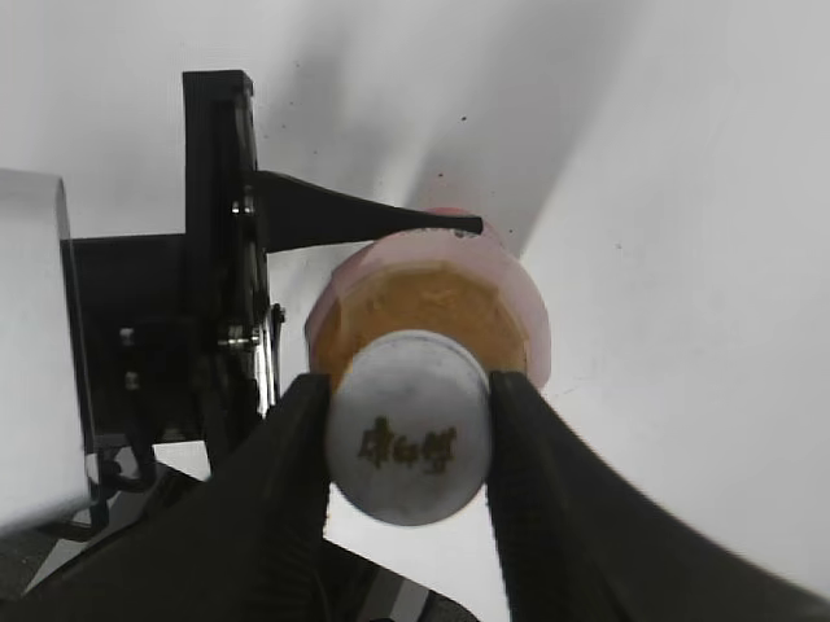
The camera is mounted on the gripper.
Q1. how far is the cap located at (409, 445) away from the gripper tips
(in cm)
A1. 2.0 cm

